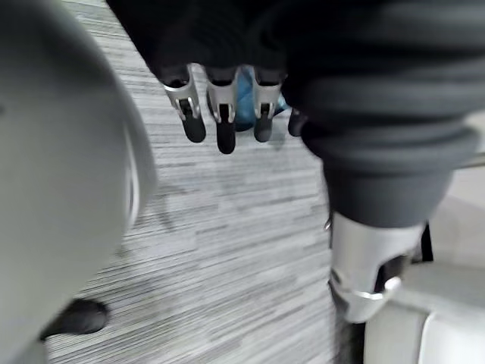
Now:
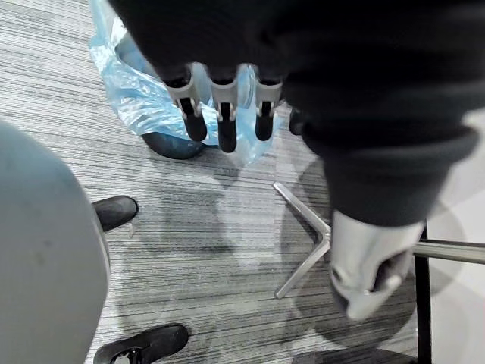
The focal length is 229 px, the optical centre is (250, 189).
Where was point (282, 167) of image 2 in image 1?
hidden
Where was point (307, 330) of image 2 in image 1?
hidden
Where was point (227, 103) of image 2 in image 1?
on the gripper
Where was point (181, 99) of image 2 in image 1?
on the gripper
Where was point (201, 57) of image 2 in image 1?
on the gripper
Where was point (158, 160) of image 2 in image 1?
hidden
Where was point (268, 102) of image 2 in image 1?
on the gripper
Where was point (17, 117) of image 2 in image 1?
hidden
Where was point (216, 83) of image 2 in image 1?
on the gripper
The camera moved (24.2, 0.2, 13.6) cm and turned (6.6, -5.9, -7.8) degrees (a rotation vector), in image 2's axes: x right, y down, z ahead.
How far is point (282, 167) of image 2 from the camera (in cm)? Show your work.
Match in image 1: hidden, so can't triangulate
Estimated depth ≈ 70.9 cm
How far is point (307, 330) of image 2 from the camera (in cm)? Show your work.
Match in image 1: hidden, so can't triangulate
Estimated depth ≈ 67.4 cm
